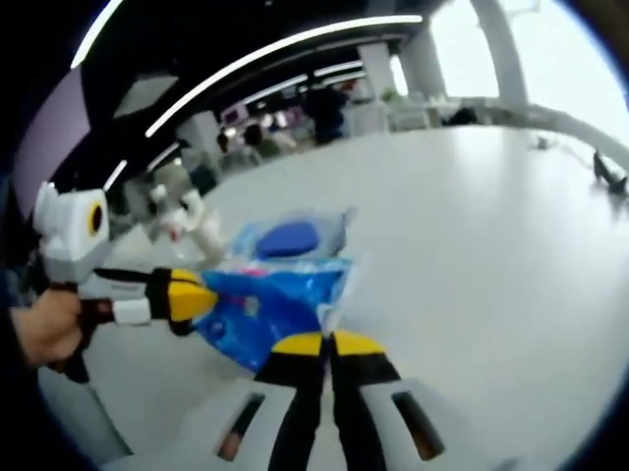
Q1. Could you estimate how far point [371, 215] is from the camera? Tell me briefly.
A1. Somewhere near 334 mm.

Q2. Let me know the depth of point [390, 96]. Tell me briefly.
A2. Roughly 2512 mm from the viewpoint.

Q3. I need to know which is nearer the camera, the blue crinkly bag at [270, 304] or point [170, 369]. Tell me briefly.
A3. The blue crinkly bag at [270, 304] is in front.

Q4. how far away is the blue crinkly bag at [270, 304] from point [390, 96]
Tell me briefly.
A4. Approximately 3405 mm.

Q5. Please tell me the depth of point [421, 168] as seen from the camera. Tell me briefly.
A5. 440 mm, roughly.

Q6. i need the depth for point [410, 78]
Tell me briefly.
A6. Maybe 3959 mm.

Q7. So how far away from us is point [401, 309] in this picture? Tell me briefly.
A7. Looks like 184 mm.

